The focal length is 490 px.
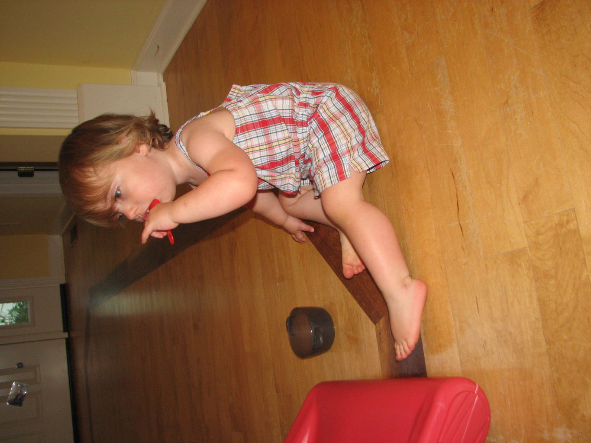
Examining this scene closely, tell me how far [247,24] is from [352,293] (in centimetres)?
110

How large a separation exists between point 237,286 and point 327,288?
1.91 ft

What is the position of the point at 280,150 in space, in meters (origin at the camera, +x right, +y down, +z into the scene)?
(-0.03, -0.17, 1.13)

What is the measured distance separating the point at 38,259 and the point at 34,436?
1.63m

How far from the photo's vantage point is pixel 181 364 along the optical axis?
241 centimetres

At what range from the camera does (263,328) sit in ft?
5.57

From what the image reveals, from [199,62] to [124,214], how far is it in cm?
125

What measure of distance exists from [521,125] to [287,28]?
945mm

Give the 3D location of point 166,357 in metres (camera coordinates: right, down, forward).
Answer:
(-0.69, 0.73, 2.59)

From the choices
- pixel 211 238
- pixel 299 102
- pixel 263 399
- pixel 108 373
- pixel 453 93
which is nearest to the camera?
pixel 453 93

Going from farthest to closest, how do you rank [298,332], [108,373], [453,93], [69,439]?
[69,439]
[108,373]
[298,332]
[453,93]

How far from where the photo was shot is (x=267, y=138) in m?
1.12

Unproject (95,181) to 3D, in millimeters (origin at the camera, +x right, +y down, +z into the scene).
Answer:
(-466, -92, 1130)

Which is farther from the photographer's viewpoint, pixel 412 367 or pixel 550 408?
pixel 412 367

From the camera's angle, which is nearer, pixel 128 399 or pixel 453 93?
pixel 453 93

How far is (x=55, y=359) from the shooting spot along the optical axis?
182 inches

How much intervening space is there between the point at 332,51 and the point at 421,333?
787mm

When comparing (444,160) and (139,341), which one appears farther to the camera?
(139,341)

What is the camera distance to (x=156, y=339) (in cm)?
272

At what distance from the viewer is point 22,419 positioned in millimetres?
4348

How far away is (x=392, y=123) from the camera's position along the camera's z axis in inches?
44.4

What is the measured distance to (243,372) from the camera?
1.80 metres

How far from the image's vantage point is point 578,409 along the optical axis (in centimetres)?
73
